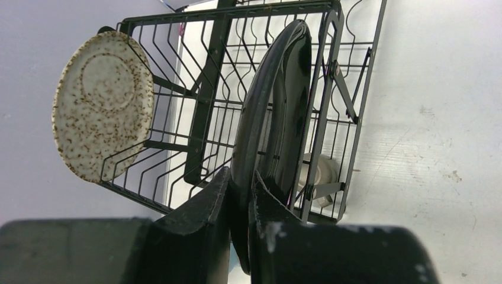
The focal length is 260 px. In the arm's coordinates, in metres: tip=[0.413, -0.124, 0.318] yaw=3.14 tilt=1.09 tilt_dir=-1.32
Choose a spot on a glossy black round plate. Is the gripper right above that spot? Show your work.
Glossy black round plate: pixel (278, 112)
Going straight down, the gripper lands at: (319, 179)
Gap right in the picture ≈ 0.018 m (measured parallel to the ground, though from here the point appears left of the landing spot)
Gap up in the picture ≈ 0.038 m
Picture right, in the arm's axes = (cos(yaw), sin(yaw)) = (cos(3.14), sin(3.14)) = (-1.000, 0.002)
Picture up, in the arm's axes = (-sin(yaw), cos(yaw)) = (-0.002, -1.000)
Move = gap right × picture right + gap up × picture up = 0.018 × (-1.000, 0.002) + 0.038 × (-0.002, -1.000) = (-0.018, -0.038) m
Goal = tip + move = (0.413, -0.124) + (-0.018, -0.038) = (0.395, -0.162) m
Distance to move = √((-0.018)² + (-0.038)²) = 0.042 m
Lined up (within 0.02 m)? 0.042 ≥ 0.02, so no
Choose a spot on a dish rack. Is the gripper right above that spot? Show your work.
Dish rack: pixel (207, 100)
Going straight down, the gripper lands at: (319, 179)
Gap right in the picture ≈ -0.214 m
Gap up in the picture ≈ 0.151 m
Picture right, in the arm's axes = (cos(yaw), sin(yaw)) = (cos(3.14), sin(3.14)) = (-1.000, 0.002)
Picture up, in the arm's axes = (-sin(yaw), cos(yaw)) = (-0.002, -1.000)
Move = gap right × picture right + gap up × picture up = -0.214 × (-1.000, 0.002) + 0.151 × (-0.002, -1.000) = (0.214, -0.151) m
Goal = tip + move = (0.413, -0.124) + (0.214, -0.151) = (0.627, -0.275) m
Distance to move = √(0.214² + (-0.151)²) = 0.262 m
Lined up (within 0.02 m)? 0.262 ≥ 0.02, so no
